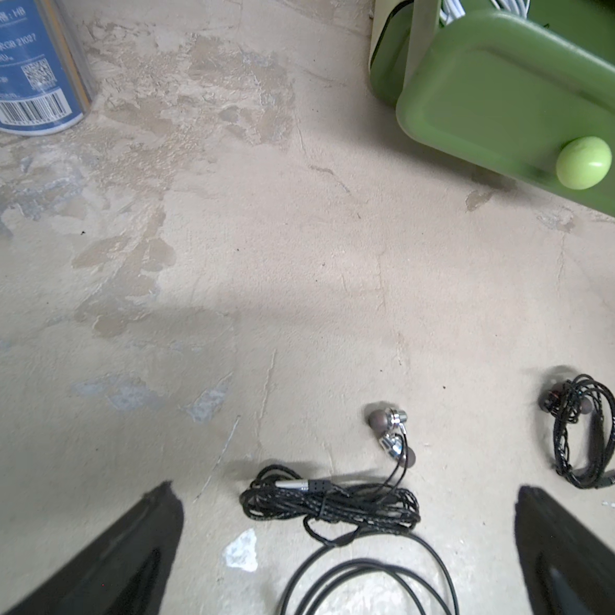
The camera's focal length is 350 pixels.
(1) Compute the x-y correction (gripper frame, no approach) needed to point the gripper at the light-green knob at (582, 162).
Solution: To line the gripper up with the light-green knob at (582, 162) in its own frame, it should move 11.2 centimeters right and 6.9 centimeters up.
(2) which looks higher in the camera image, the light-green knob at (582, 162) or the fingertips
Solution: The light-green knob at (582, 162) is higher in the camera image.
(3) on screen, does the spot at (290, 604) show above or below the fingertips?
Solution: The spot at (290, 604) appears below the fingertips in the photo.
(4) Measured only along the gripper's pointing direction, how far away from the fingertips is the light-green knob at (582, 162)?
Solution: Along where the gripper points, the separation between its tips and the light-green knob at (582, 162) is 12.0 centimeters.
